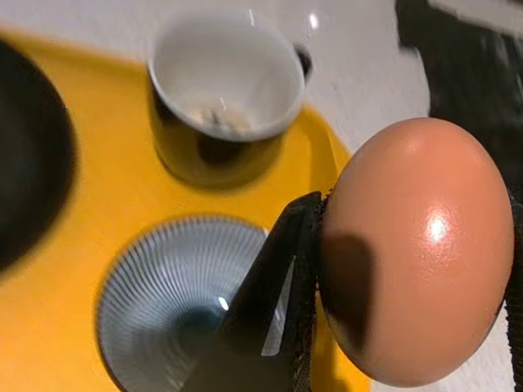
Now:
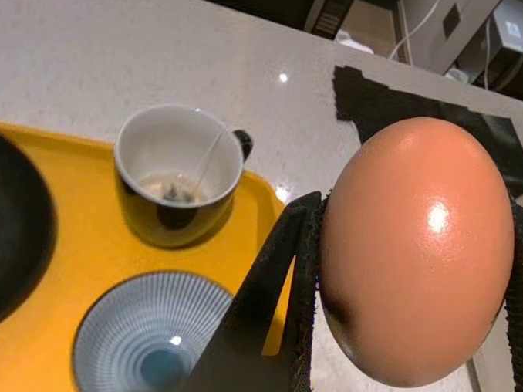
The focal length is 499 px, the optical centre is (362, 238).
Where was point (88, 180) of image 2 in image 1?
[115, 104]
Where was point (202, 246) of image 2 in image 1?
[248, 189]
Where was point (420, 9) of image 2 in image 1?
out of view
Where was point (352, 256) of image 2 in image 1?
moved
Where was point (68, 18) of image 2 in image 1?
out of view
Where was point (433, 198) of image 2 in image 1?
moved
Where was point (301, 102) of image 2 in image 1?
[360, 26]
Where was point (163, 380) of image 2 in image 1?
[204, 348]
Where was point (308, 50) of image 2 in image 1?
out of view
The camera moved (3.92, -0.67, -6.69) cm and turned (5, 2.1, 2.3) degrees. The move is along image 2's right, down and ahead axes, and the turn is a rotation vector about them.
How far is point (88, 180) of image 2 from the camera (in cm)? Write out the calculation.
Same point in image 1: (115, 104)
Lens distortion: small
Without the rotation = (115, 104) rotated by (-5, -2.1, -2.3) degrees = (92, 158)
Parallax in y = 158 - 180 = -22 px
Pixels from centre = 158 - 238 = -80 px
Depth = (focal length * move down - pixels from centre * move ahead) / parallax = (499 * (-0.67) - (-80) * (-6.69)) / (-22) = (-334.33 - 535.2) / (-22) = -869.53 / (-22) = 39.5 cm
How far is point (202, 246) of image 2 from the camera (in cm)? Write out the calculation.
Same point in image 1: (248, 189)
Lens distortion: small
Without the rotation = (248, 189) rotated by (-5, -2.1, -2.3) degrees = (228, 237)
Parallax in x = 228 - 202 = 26 px
Pixels from centre = 228 - 362 = -134 px
Depth = (focal length * move right - pixels from centre * move ahead) / parallax = (499 * 3.92 - (-134) * (-6.69)) / 26 = (1956.08 - 896.46) / 26 = 1059.62 / 26 = 40.8 cm
